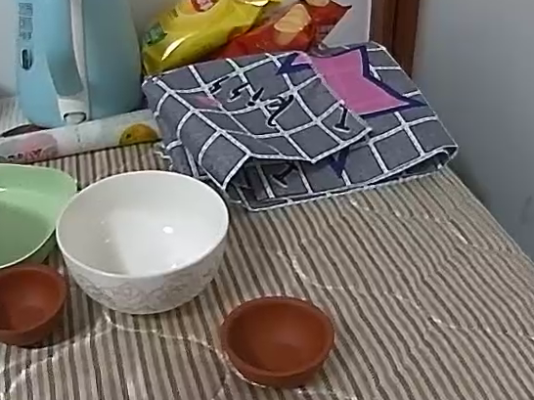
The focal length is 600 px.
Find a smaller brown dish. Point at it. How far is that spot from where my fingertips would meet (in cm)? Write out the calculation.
Where the fingertips would meet: at (272, 398), depth: about 12.9 cm
Smaller brown dish: at (273, 340), depth: about 39.5 cm
Forward = object depth - fingertip depth = 39.5 - 12.9 = 26.6 cm
Right of the fingertips: about 0.3 cm
Down from the fingertips: about 3.5 cm
Distance = sqrt(forward^2 + right^2 + down^2) = sqrt(26.6^2 + 0.3^2 + 3.5^2) = 26.8 cm
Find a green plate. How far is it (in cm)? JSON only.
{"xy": [22, 199], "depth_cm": 52.0}
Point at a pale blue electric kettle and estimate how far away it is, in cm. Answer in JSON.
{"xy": [77, 53], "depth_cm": 56.5}
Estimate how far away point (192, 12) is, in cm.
67.5
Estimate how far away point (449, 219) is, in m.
0.524
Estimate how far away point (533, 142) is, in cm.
61.1
